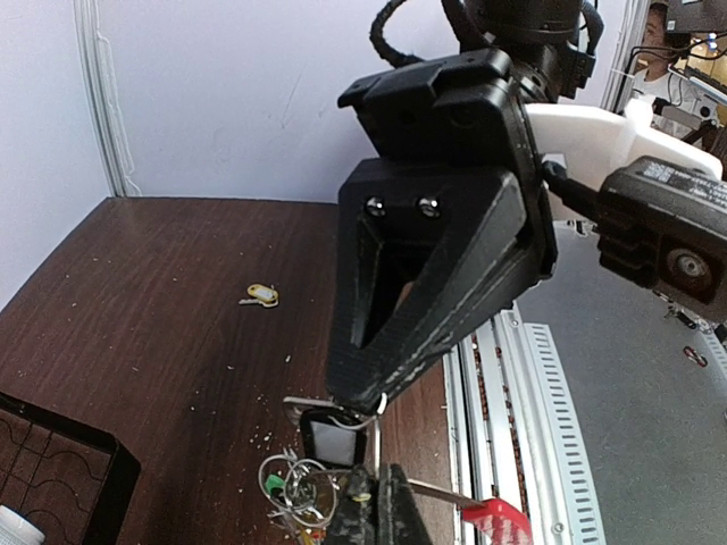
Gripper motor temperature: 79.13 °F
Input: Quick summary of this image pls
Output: A black robot gripper holds a tangle of small items, including wires, above a table with a key lying on it and part of a tray at the left edge.
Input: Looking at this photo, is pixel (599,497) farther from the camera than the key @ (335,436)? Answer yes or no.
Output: yes
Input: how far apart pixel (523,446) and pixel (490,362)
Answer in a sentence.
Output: The distance from pixel (523,446) to pixel (490,362) is 11.7 cm.
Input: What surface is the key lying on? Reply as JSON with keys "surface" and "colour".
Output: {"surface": "wood-look tabletop", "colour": "dark brown"}
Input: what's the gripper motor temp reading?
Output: The gripper motor temperature is 79.13 °F.
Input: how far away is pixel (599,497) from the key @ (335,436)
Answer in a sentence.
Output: The actual distance between the key @ (335,436) and pixel (599,497) is close to 36.1 cm.
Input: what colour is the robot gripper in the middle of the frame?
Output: Black
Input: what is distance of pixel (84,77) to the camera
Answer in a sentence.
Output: By my estimate, pixel (84,77) is 54.4 cm from the camera.
